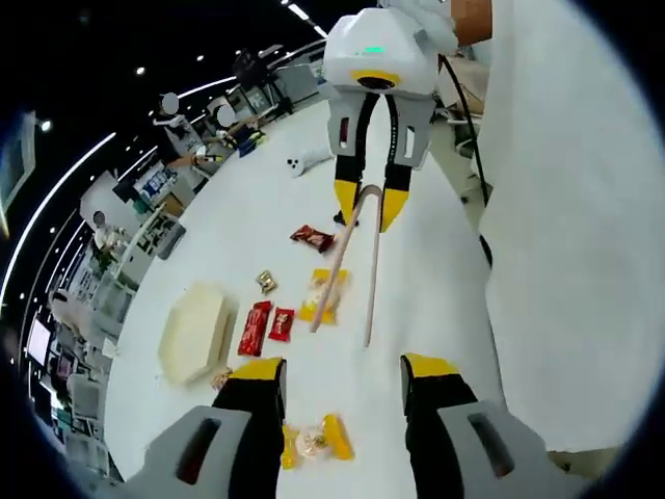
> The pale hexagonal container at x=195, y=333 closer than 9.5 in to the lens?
No.
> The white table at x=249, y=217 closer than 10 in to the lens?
No.
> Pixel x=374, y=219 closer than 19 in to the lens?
Yes.
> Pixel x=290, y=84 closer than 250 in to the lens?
Yes.
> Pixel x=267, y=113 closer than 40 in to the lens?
No.
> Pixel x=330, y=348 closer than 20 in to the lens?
Yes.
